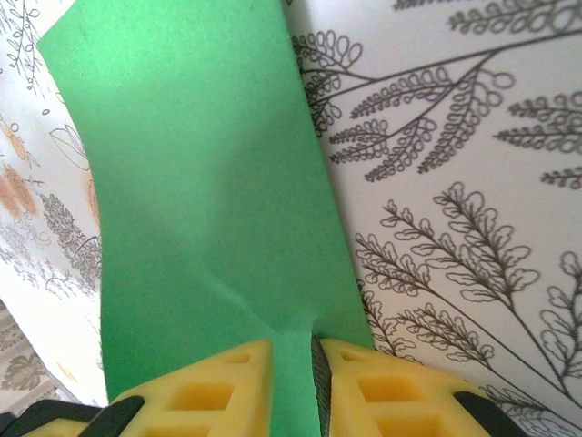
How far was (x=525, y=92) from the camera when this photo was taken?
0.142 feet

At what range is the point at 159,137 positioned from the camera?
3.59 inches

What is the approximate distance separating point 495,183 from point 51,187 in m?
0.179

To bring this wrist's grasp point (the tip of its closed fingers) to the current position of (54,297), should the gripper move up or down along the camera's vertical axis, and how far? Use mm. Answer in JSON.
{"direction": "down", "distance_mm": 26}

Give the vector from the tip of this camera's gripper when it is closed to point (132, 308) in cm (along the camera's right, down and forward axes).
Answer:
(-6.4, -0.1, 4.3)

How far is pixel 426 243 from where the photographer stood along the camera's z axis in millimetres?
61

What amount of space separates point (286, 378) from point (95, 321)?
0.176 metres

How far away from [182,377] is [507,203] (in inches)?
2.56

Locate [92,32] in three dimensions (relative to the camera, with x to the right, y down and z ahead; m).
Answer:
(-0.050, -0.046, 0.088)

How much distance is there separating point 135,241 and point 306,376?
0.242 ft

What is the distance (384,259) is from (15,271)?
1.256 ft

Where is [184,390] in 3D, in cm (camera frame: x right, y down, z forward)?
(-2.1, 3.2, 6.7)

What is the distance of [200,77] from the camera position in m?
0.073

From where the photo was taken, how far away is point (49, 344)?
0.420m

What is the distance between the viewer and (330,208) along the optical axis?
0.068 m

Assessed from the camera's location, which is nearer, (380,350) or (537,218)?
(537,218)

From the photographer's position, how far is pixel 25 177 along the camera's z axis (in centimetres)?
18.0

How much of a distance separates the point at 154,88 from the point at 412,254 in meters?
0.069

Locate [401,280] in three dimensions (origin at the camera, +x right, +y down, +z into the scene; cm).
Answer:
(2.0, 1.2, 6.7)

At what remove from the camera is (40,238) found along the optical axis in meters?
0.216

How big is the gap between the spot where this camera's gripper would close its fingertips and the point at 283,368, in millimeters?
16

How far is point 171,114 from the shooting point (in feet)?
0.275

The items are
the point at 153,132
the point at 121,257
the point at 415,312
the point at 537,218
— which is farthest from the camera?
the point at 121,257

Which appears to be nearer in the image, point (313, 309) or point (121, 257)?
point (313, 309)

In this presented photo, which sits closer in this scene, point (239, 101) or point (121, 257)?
point (239, 101)

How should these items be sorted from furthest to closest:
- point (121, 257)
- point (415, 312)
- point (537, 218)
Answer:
point (121, 257)
point (415, 312)
point (537, 218)

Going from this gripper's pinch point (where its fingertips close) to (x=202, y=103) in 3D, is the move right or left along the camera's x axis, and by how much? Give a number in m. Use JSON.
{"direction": "left", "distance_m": 0.021}
